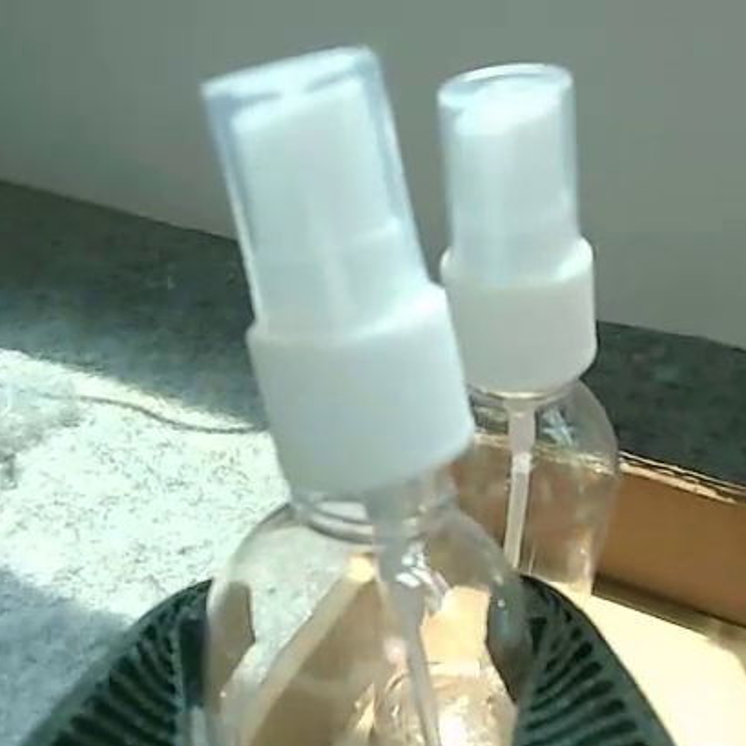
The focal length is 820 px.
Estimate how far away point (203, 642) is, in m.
0.110
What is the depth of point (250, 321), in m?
0.337
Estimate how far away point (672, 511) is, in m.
0.211
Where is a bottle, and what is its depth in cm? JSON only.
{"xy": [537, 476], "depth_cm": 13.5}
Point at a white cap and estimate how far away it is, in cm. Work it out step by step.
Location: (515, 267)
Edge pixels: (507, 67), (523, 391)
Apparent size = √((523 - 507)² + (391 - 67)²) = 324 px
Real size ≈ 4.4 cm
Distance from the camera = focal length · real size / apparent size = 820 · 4.4 / 324 = 11.1 cm
